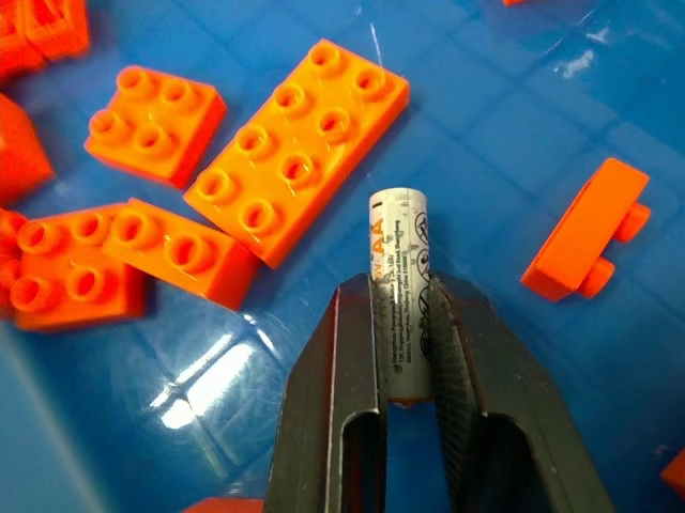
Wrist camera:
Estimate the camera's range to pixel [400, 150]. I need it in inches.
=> It's about 5.0 in away.
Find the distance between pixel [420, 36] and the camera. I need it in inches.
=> The depth is 5.6 in.
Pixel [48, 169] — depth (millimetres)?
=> Somewhere near 135 mm.
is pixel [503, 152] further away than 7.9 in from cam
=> nope
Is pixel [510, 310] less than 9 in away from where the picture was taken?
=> yep
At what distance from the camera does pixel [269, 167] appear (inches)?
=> 4.6 in, roughly.
